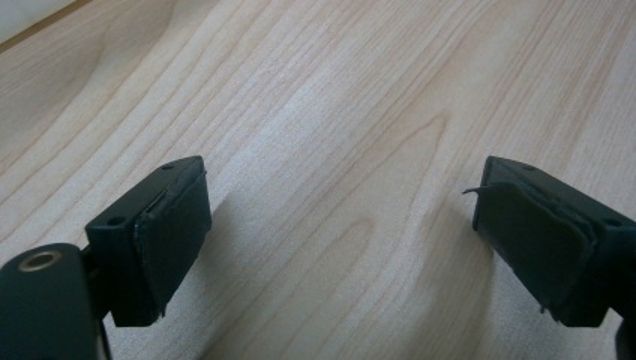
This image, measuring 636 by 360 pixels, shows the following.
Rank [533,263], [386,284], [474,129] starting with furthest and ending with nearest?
[474,129] > [386,284] > [533,263]

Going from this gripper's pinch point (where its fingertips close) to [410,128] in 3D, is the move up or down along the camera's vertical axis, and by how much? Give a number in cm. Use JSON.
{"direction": "up", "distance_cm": 2.0}

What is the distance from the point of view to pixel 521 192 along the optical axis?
0.237 ft

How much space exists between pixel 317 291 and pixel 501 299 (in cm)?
5.2

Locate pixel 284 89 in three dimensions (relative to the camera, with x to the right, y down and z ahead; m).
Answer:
(-0.013, -0.034, 0.121)

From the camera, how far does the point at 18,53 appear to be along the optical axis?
12.8 cm

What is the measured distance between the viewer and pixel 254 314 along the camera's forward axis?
3.52 inches

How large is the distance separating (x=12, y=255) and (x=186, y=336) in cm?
5.9

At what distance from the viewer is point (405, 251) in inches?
3.81

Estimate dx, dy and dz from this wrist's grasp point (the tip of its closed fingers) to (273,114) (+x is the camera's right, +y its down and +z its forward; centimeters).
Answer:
(-2.6, -2.5, 0.5)

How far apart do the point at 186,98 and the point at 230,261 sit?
0.06 m

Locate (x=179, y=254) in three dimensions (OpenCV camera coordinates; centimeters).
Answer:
(-3.1, 1.7, 7.3)

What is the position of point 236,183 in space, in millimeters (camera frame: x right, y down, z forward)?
(-27, 1, 106)

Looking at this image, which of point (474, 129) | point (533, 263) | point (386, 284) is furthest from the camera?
point (474, 129)

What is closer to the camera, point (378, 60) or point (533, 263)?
point (533, 263)

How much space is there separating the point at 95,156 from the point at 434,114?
0.12m

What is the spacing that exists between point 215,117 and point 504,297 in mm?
108

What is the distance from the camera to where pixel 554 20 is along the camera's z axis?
137 millimetres

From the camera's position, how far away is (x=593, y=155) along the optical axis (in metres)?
0.11

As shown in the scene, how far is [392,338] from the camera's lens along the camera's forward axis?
87 mm

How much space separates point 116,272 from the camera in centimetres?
6.0

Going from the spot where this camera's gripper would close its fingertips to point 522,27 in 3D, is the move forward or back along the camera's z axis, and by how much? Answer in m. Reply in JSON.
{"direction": "forward", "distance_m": 0.024}

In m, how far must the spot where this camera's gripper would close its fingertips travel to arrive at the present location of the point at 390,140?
0.02

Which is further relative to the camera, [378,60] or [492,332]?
[378,60]

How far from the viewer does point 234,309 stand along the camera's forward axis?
0.295ft

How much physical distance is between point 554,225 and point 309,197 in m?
0.06
